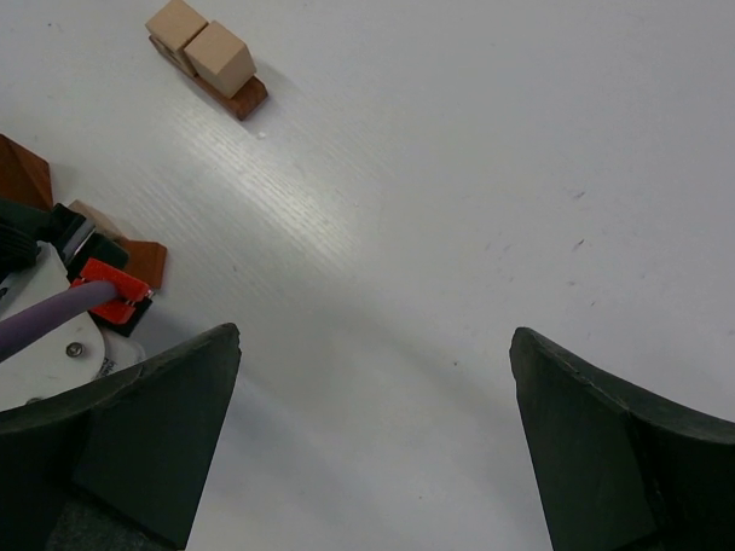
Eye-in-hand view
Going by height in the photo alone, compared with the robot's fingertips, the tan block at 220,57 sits higher.
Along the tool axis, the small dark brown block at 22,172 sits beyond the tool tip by 0.169 m.
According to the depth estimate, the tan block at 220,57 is 0.303 m from the camera.
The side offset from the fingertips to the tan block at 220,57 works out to 0.106 m to the left.
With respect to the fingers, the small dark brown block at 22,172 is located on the left.
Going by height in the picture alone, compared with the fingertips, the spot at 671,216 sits higher.
